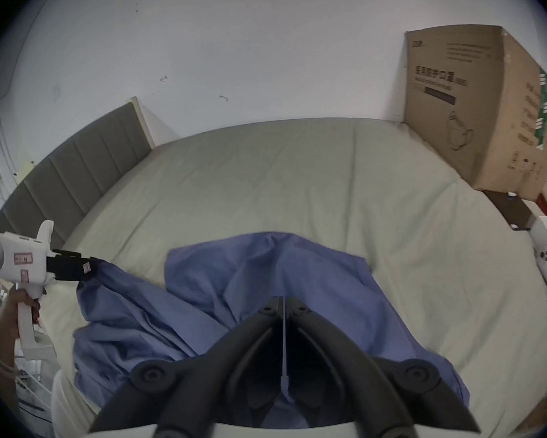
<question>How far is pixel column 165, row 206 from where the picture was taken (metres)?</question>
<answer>~0.458 m.</answer>
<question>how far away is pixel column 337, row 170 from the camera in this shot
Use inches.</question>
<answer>~17.3 in.</answer>
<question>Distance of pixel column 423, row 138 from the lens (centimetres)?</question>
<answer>~57.1 cm.</answer>
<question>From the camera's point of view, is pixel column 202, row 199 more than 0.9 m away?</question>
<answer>No.</answer>
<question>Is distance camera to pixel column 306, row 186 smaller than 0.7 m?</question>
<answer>Yes.</answer>
